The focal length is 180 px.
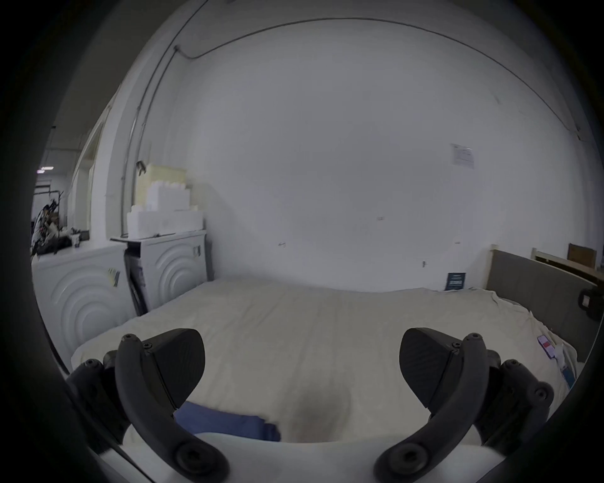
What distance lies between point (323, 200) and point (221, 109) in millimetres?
1257

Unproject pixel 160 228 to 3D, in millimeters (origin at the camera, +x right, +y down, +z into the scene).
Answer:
(-856, -84, 855)

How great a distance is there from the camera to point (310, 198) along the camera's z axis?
113.3 centimetres

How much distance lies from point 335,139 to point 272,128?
1.547ft

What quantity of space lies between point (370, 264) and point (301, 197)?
2.041 feet

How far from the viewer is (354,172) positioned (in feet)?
3.43

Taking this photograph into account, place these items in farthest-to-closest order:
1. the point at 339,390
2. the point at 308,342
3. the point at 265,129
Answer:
the point at 265,129 > the point at 308,342 > the point at 339,390

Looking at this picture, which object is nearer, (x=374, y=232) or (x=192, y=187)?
(x=374, y=232)

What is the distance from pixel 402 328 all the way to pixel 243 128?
1637 mm

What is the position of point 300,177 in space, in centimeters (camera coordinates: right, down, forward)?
(-1.0, -42.5, 113.0)

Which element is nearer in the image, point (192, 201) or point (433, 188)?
point (433, 188)

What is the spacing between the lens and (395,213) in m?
1.02

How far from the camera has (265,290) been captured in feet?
3.40

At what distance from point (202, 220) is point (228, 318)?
2.880 feet

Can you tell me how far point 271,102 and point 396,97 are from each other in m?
0.94

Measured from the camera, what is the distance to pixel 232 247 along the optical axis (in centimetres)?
132.1

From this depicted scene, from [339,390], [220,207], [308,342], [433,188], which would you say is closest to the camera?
[339,390]

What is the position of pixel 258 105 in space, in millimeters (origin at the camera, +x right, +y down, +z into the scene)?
(-350, -1090, 1119)

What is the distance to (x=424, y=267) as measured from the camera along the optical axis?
100.9 centimetres

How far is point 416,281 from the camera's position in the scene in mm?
1031

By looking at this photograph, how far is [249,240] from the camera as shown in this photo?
1.28m

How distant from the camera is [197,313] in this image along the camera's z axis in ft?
2.29

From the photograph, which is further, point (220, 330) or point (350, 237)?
point (350, 237)
